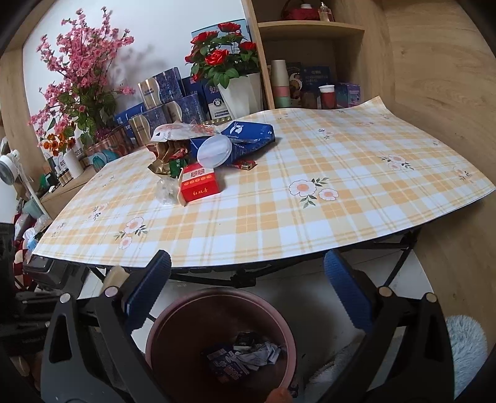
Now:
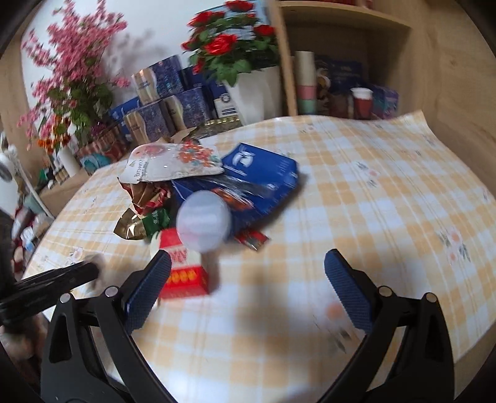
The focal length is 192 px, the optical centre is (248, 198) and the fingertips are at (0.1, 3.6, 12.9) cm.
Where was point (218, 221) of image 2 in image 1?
[226, 146]
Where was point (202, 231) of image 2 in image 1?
[215, 154]
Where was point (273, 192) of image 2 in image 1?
[257, 141]
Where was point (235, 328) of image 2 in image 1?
[238, 203]
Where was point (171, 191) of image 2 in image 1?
[188, 148]
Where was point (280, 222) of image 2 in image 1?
[263, 157]
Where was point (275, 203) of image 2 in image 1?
[259, 145]
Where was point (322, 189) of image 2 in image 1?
[291, 142]
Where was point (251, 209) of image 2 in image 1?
[242, 149]
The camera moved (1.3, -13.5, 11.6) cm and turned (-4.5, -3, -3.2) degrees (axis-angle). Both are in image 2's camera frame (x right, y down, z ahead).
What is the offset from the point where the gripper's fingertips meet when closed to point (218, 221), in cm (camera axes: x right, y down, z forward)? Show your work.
Same point in image 1: (226, 146)
Lens distortion: small
Corrected for the turn = (226, 146) rotated by (4.5, 3, 3.2) degrees = (239, 129)
Parallax in y = 129 - 221 = -92 px
Pixels from centre = 129 - 198 = -69 px
Depth = (focal length · move down - pixels from centre · move ahead) / parallax = (192 · (-13.5) - (-69) · 11.6) / (-92) = (-2592 - (-800.4)) / (-92) = -1791.6 / (-92) = 19.5 cm
Right of the camera ≈ -3.2 cm
Down from the camera ≈ 2.4 cm
Offset = (right, down, depth) - fingertips = (-3.2, 2.4, 19.5) - (0.1, 3.6, 12.9) = (-3.3, -1.2, 6.6) cm
Is that point where the fingertips would close? no
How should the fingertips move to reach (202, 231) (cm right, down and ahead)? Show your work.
Same point in image 1: (215, 154)
Lens distortion: small
Corrected for the turn = (215, 154) rotated by (4.5, 3, 3.2) degrees = (228, 137)
Parallax in y = 137 - 231 = -94 px
Pixels from centre = 137 - 198 = -61 px
Depth = (focal length · move down - pixels from centre · move ahead) / parallax = (192 · (-13.5) - (-61) · 11.6) / (-94) = (-2592 - (-707.6)) / (-94) = -1884.4 / (-94) = 20.0 cm
Right of the camera ≈ -5.0 cm
Down from the camera ≈ 3.5 cm
Offset = (right, down, depth) - fingertips = (-5.0, 3.5, 20.0) - (0.1, 3.6, 12.9) = (-5.1, -0.1, 7.1) cm
Is that point where the fingertips would close? no
